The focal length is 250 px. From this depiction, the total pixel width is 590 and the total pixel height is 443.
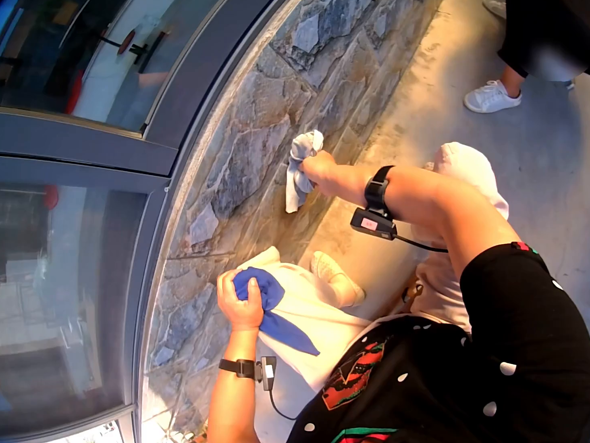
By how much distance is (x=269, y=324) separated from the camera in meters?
0.465

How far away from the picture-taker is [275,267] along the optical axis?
1.829ft

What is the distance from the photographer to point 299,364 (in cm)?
45.7

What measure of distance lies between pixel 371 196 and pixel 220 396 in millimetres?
413

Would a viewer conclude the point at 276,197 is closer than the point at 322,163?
No

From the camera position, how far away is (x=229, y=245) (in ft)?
1.730

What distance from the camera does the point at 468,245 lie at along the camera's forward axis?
200 mm

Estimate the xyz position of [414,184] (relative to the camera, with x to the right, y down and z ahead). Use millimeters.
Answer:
(155, -49, 295)

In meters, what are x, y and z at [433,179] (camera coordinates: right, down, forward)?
(0.175, -0.055, 0.278)

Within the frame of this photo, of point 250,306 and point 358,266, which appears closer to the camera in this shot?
point 250,306

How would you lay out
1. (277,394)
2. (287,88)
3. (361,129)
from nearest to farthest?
(287,88), (361,129), (277,394)

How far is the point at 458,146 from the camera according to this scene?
305mm

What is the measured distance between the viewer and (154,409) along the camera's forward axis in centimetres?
61.8

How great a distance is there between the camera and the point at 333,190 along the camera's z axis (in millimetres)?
441

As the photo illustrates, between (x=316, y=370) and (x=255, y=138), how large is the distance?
470 mm

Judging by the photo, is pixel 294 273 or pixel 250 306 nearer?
pixel 250 306

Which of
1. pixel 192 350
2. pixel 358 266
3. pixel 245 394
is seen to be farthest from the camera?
pixel 358 266

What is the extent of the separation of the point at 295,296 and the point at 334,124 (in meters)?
0.428

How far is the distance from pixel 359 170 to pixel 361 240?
0.472 meters

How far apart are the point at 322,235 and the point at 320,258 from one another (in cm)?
8.2

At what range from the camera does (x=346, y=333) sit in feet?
1.578

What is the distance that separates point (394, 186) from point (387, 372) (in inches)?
9.40

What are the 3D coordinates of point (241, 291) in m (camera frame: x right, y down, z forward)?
(-0.100, 0.128, 0.441)
